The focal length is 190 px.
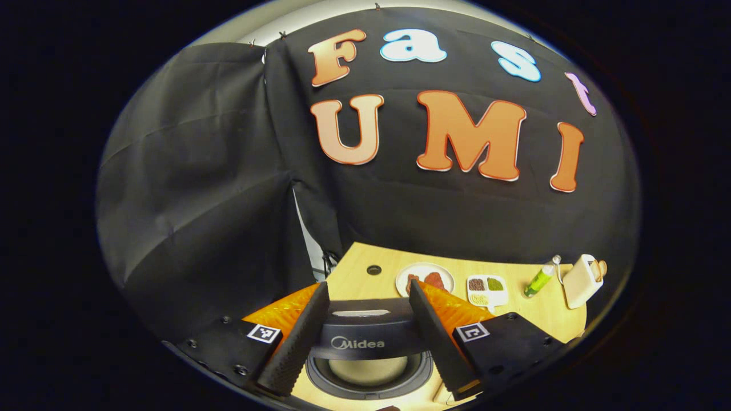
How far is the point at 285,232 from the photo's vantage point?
3.085 ft

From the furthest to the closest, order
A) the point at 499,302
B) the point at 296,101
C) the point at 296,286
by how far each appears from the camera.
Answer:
1. the point at 296,286
2. the point at 296,101
3. the point at 499,302

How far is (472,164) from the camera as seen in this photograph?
50.2 cm

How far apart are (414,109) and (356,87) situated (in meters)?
0.246

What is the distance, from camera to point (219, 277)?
0.514 meters

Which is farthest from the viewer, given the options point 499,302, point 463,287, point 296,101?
point 296,101

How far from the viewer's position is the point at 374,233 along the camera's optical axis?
2.781ft

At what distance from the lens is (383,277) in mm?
598

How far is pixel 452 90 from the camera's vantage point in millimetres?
412

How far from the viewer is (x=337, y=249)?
1198 mm

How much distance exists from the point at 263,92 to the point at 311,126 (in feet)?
1.247

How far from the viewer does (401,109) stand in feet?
1.715

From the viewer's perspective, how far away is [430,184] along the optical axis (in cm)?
60.8

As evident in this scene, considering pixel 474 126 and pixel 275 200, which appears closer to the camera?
pixel 474 126

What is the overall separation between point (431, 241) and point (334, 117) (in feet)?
2.316

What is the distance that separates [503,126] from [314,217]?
3.374 ft

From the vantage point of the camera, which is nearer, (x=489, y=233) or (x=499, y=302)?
(x=499, y=302)

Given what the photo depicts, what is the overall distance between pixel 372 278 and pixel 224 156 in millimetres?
779

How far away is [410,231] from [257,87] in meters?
1.088

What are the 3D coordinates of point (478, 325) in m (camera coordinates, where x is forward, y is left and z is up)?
(0.060, -0.058, -0.068)

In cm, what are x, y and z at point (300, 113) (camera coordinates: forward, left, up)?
(71.6, 29.8, 49.7)

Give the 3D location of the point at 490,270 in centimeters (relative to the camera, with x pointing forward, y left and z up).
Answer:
(55.6, -49.7, -28.3)

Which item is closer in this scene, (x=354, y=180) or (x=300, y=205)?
(x=354, y=180)
